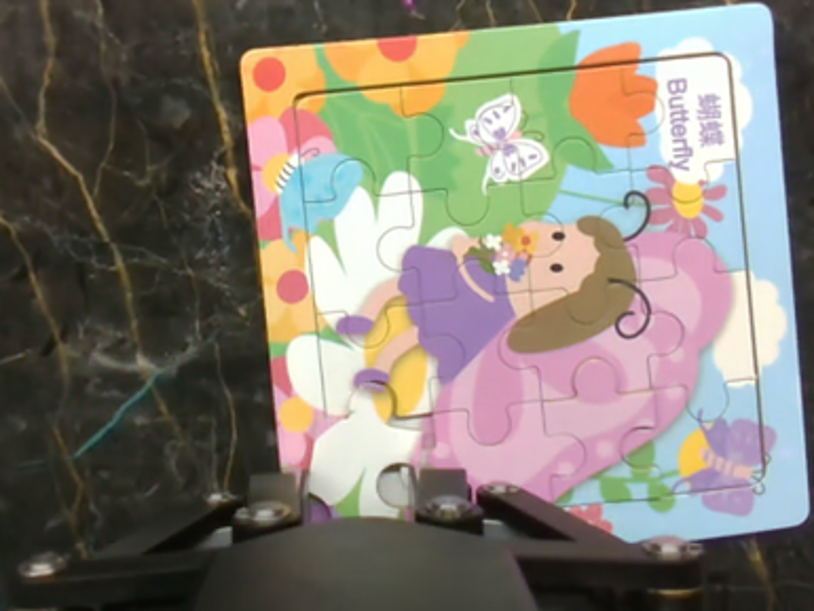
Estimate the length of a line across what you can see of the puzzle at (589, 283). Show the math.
Real size: about 14.7 cm
Edge pixels: (268, 313), (790, 265)
Size in the image = sqrt((790 - 268)^2 + (313 - 265)^2) = 524 px
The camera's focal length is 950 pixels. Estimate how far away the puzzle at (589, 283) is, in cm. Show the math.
Depth = focal length * real size / size in the image = 950 * 14.7 / 524 = 26.7 cm
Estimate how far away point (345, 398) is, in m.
0.264
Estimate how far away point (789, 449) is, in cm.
27.3
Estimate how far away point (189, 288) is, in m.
0.263
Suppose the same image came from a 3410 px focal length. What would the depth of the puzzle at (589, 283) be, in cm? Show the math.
Depth = focal length * real size / size in the image = 3410 * 14.7 / 524 = 95.7 cm
